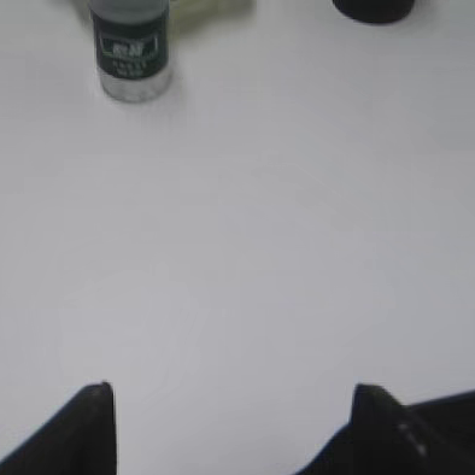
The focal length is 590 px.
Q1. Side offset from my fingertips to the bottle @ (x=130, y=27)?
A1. Left by 0.067 meters.

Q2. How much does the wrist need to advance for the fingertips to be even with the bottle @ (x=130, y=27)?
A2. 0.354 meters.

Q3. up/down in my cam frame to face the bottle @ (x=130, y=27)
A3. Up.

